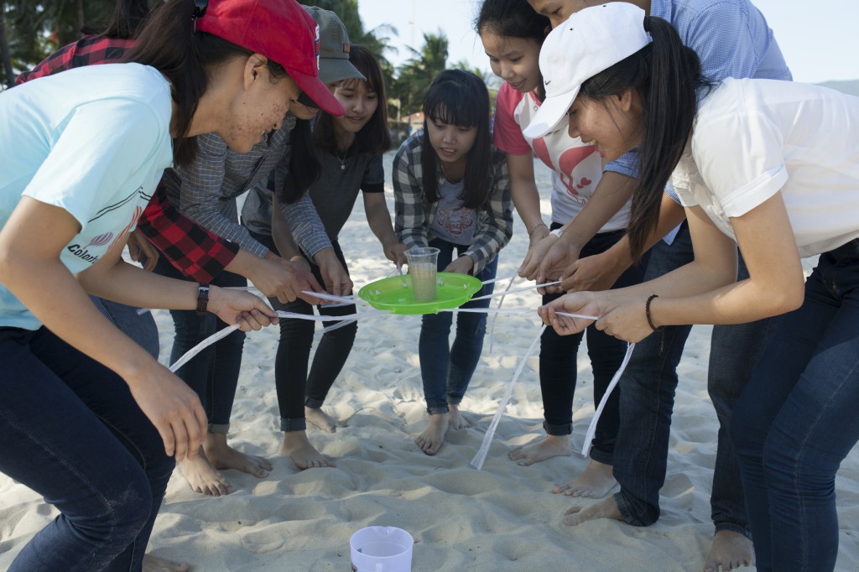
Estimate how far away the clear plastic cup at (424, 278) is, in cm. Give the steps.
Edges: (422, 247), (420, 302)
Physical size ≈ 22.0 cm
Size in the image = sqrt((422 - 420)^2 + (302 - 247)^2) = 55 px
Focal length ≈ 710 px
Distance from the camera = focal length * physical size / size in the image = 710 * 22.0 / 55 = 284.0 cm
